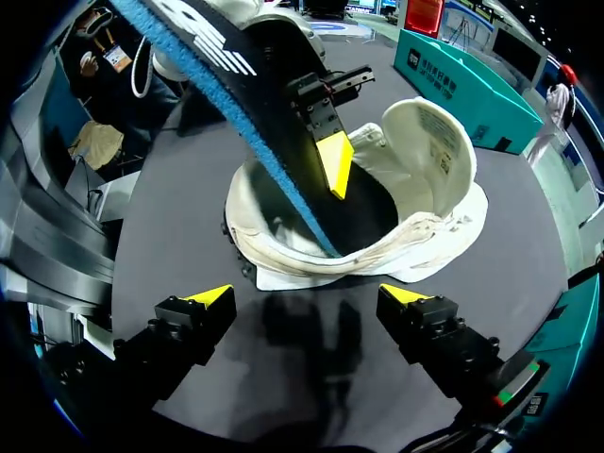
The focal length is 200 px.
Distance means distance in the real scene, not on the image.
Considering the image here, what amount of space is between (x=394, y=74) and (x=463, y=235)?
1.646 feet

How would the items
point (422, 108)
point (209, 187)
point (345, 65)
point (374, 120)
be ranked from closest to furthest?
1. point (422, 108)
2. point (209, 187)
3. point (374, 120)
4. point (345, 65)

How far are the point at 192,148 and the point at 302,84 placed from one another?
0.800 feet

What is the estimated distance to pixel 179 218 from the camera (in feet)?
0.759

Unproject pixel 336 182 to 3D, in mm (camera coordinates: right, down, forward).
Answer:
(18, -20, 118)

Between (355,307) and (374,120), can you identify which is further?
(374,120)

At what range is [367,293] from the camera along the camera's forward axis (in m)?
0.187

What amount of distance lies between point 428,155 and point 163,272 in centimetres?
29.9

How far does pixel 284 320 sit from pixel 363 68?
0.793 feet

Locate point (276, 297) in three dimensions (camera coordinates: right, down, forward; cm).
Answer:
(-3.0, 8.1, 18.8)

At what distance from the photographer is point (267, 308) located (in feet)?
0.601

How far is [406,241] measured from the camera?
108 millimetres

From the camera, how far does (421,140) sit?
0.111 meters

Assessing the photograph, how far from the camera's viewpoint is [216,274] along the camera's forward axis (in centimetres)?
19.9

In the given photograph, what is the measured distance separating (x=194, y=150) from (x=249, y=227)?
0.255 meters

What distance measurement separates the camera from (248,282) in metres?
0.195

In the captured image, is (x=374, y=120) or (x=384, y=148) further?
(x=374, y=120)

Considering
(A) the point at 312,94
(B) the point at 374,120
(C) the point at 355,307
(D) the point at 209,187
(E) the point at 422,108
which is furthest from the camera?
(B) the point at 374,120

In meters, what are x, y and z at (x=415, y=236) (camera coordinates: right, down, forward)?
(0.066, 0.012, 0.107)

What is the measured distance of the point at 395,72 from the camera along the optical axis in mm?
424

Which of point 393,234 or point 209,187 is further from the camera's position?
point 209,187

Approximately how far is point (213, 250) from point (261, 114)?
181 mm

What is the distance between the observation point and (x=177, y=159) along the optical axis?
0.281 metres
